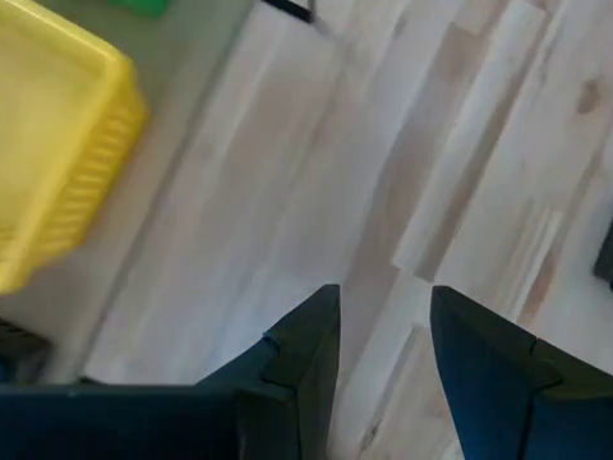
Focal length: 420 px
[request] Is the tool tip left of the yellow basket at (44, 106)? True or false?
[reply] False
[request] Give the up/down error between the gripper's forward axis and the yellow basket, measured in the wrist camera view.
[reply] That's 4.4 cm up, gripper frame.
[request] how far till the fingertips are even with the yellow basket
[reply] Something like 14.1 cm.
